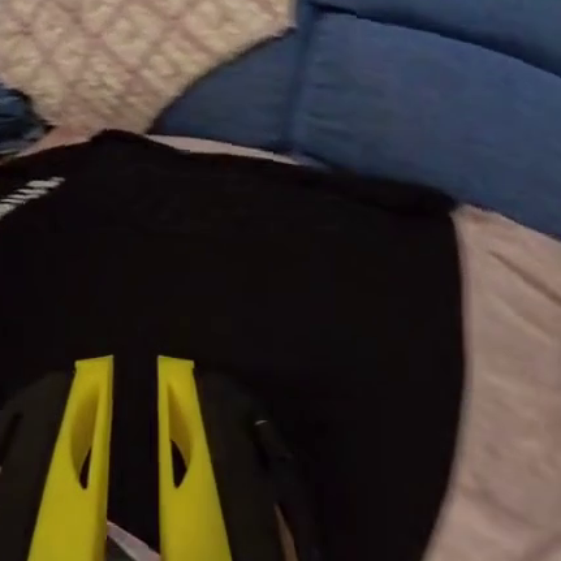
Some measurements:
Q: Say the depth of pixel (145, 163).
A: Somewhere near 103.0cm.
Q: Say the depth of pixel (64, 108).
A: Somewhere near 120.8cm.
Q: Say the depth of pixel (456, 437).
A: Somewhere near 48.7cm.
